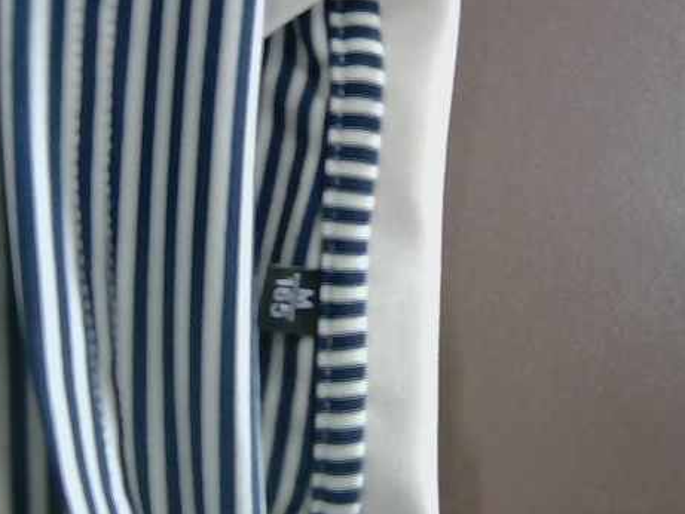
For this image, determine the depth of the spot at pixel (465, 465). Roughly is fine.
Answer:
17 centimetres, roughly.
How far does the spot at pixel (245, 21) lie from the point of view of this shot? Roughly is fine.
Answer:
It's 14 centimetres away.
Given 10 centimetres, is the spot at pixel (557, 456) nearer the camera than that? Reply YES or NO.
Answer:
NO.
